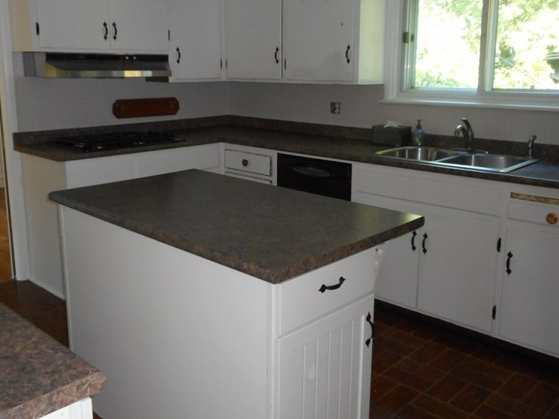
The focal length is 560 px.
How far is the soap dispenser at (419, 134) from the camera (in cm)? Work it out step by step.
Opposite edges: (420, 119), (418, 145)
True size: about 17.1 cm
Size in pixels = sqrt((420 - 418)^2 + (145 - 119)^2) = 26 px
Distance from the camera = focal length * true size / size in pixels = 560 * 17.1 / 26 = 368.3 cm
